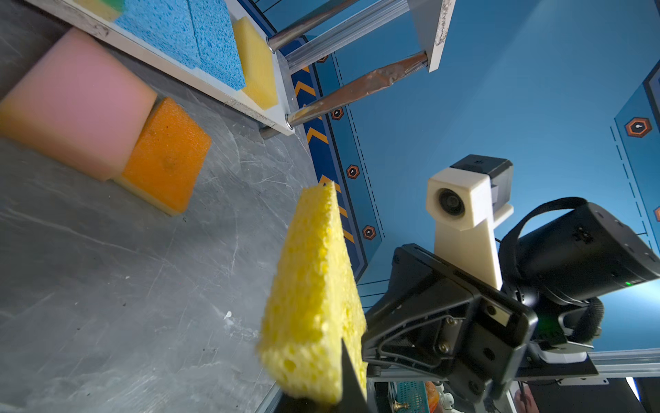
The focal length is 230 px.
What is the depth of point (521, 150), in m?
0.620
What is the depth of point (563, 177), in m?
0.593
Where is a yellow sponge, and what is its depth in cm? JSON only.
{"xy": [255, 55], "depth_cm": 35.0}
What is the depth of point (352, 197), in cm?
78.0
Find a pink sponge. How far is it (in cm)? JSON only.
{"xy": [76, 109], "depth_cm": 17.8}
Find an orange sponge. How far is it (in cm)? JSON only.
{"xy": [163, 167], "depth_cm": 24.4}
